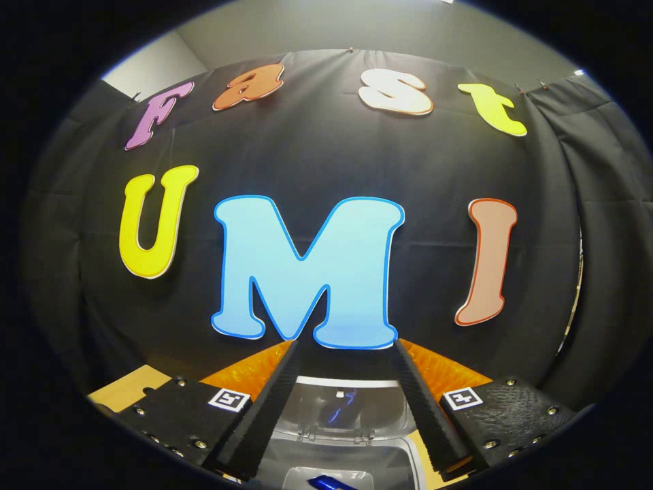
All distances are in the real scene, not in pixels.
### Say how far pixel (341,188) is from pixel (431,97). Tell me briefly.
Straight-line distance, pixel (341,188) to pixel (431,97): 382 mm.

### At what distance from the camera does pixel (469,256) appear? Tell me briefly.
Looking through the camera, pixel (469,256) is about 336 mm away.

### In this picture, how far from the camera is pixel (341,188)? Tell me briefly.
Pixel (341,188) lies at roughly 357 mm from the camera.

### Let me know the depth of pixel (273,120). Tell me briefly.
Pixel (273,120) sits 387 mm from the camera.

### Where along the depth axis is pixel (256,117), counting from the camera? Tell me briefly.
The camera sees pixel (256,117) at a depth of 393 mm.

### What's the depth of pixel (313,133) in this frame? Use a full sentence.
In this image, the depth of pixel (313,133) is roughly 375 mm.

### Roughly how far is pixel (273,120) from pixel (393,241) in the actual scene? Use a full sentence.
The real-world distance between pixel (273,120) and pixel (393,241) is approximately 381 mm.

